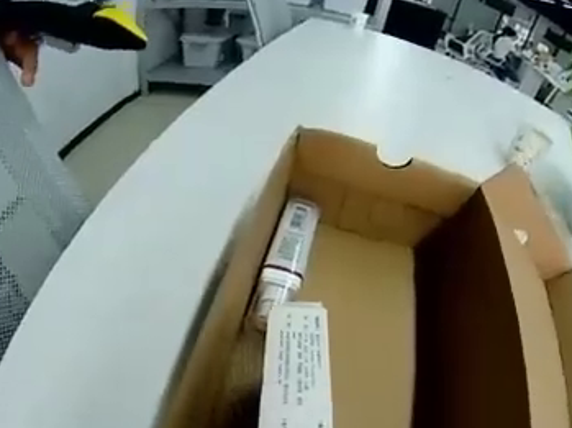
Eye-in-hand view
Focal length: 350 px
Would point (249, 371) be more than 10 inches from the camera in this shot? no
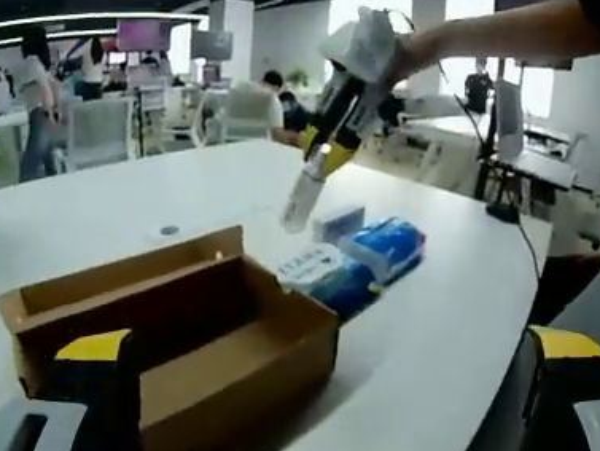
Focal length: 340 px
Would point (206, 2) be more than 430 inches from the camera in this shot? no
